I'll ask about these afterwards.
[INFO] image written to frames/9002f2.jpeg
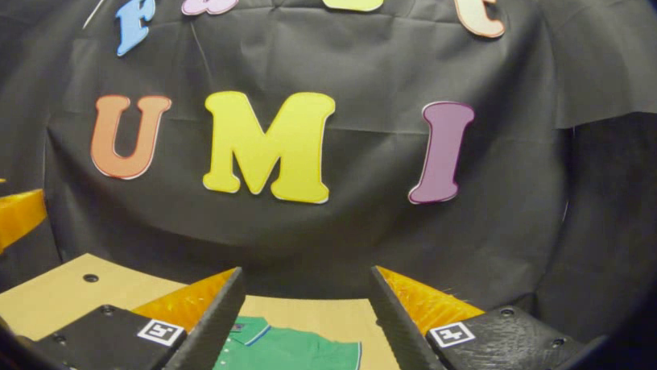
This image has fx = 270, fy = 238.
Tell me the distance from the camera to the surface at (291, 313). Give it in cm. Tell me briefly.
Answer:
The depth is 59.3 cm.
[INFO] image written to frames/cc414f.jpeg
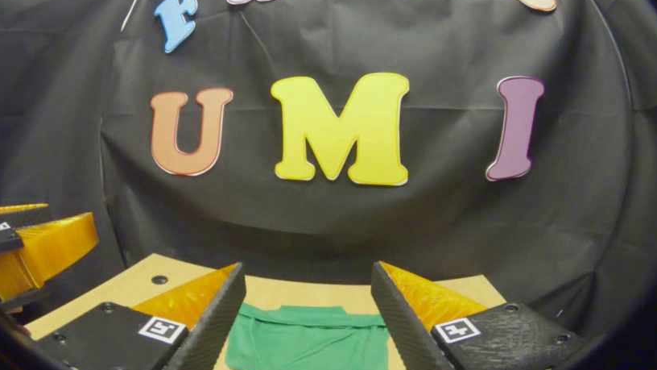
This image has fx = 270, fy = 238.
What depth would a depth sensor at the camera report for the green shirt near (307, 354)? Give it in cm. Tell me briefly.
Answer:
The camera is 40.4 cm from the green shirt near (307, 354).
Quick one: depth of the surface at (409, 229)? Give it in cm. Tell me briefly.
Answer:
About 65.2 cm from the camera.
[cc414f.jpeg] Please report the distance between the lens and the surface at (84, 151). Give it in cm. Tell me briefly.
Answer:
Roughly 61.1 cm.
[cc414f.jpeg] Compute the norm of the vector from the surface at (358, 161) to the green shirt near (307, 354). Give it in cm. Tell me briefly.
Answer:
Around 49.6 cm.
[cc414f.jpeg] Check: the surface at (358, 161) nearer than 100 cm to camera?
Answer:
yes
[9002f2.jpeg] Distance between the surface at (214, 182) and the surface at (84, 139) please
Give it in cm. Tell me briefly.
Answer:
They're about 50.2 cm apart.
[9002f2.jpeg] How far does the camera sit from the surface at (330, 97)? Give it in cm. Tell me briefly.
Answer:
It's 60.3 cm away.
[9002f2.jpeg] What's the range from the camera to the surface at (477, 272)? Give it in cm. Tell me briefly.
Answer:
Approximately 68.1 cm.
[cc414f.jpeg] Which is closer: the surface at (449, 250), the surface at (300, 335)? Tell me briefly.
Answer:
The surface at (300, 335) sits closer.
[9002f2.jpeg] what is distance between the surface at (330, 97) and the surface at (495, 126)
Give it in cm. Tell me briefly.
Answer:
It's about 46.4 cm.
